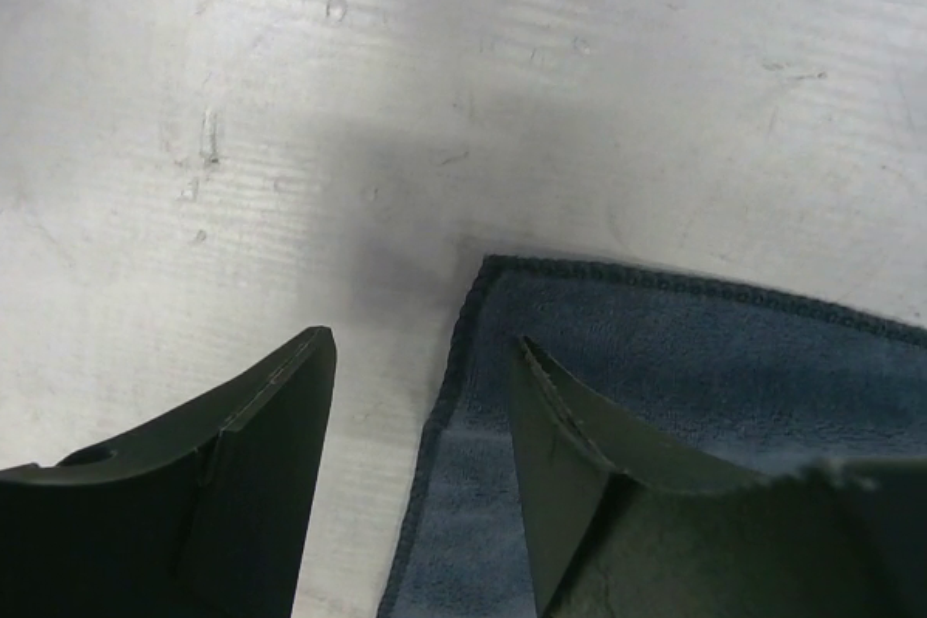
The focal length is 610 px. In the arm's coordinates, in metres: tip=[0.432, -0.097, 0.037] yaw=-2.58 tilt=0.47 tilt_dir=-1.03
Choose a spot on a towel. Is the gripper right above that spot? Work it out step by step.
Towel: pixel (773, 381)
Where the gripper would land: (420, 306)
Offset right in the picture ≈ 0.103 m
Offset up in the picture ≈ -0.024 m
Picture right, in the arm's axes = (cos(yaw), sin(yaw)) = (cos(-2.58), sin(-2.58)) = (-0.846, -0.533)
Picture up, in the arm's axes = (-sin(yaw), cos(yaw)) = (0.533, -0.846)
Move = offset right × picture right + offset up × picture up = 0.103 × (-0.846, -0.533) + (-0.024) × (0.533, -0.846) = (-0.100, -0.035) m
New position = tip + move = (0.432, -0.097) + (-0.100, -0.035) = (0.332, -0.132) m
Distance to move = √((-0.100)² + (-0.035)²) = 0.106 m
Lined up (within 0.02 m)? 0.106 ≥ 0.02, so no
